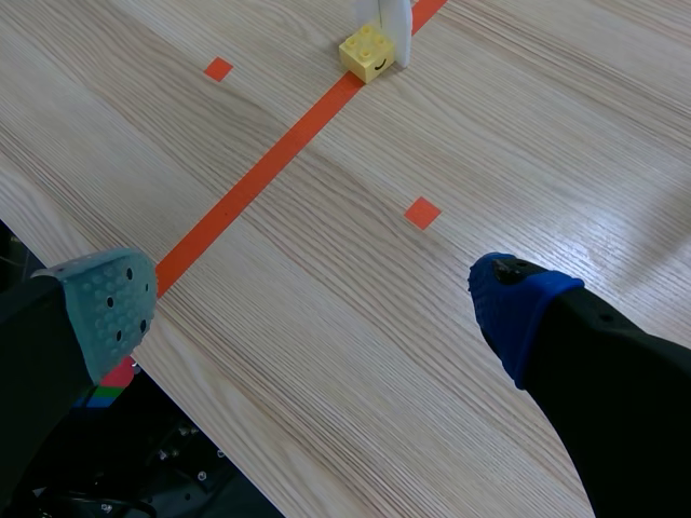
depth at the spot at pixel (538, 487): 250mm
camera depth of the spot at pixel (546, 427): 259mm
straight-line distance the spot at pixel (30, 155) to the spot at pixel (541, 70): 431mm
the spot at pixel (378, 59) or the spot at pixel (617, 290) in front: The spot at pixel (617, 290)
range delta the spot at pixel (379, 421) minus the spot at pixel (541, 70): -76mm
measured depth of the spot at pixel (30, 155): 350mm
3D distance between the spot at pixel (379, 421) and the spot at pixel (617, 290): 182mm
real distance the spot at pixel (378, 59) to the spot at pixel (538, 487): 321mm
